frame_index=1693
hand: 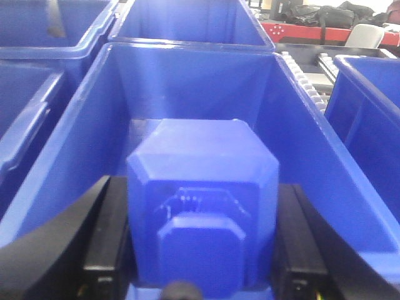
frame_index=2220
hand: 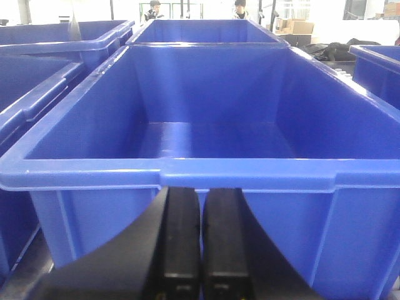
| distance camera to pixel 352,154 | 37 cm |
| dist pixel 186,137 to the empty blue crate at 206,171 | 40 cm |
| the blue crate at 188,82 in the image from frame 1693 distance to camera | 64 cm |
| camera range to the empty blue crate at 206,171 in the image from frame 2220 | 22 cm |
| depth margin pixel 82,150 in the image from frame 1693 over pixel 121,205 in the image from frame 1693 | 32 cm |
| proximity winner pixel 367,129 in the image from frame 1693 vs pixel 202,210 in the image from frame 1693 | pixel 202,210 in the image from frame 1693 |
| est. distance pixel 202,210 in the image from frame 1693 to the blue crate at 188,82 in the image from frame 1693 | 58 cm |
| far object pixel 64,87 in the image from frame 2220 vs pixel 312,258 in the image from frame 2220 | pixel 64,87 in the image from frame 2220 |
